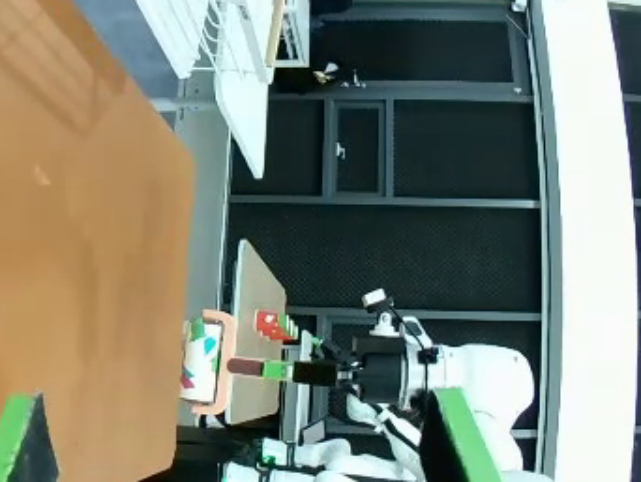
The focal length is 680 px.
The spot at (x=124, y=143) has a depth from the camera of 93 cm.
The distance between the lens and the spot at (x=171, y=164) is 116 cm.
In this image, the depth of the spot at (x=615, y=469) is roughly 286 cm.
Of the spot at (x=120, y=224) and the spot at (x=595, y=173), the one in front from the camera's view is the spot at (x=120, y=224).
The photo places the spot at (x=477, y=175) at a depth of 342 cm.
